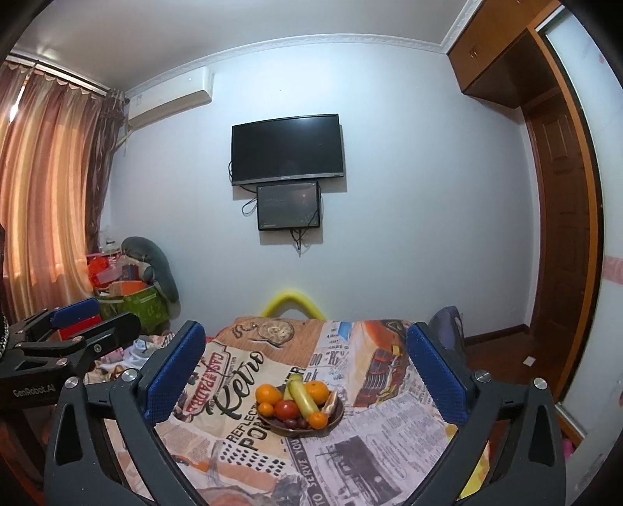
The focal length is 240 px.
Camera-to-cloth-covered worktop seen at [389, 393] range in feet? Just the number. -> 1.6
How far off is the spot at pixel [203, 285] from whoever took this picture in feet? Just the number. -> 5.4
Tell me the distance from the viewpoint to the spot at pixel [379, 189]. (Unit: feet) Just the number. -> 4.8
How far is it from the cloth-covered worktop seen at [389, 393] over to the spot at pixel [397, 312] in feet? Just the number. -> 3.7
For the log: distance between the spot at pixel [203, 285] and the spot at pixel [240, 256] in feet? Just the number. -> 1.2
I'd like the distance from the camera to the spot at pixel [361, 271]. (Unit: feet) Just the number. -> 5.0
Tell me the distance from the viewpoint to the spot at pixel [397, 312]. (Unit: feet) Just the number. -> 5.0
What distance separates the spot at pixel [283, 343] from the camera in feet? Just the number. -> 2.5
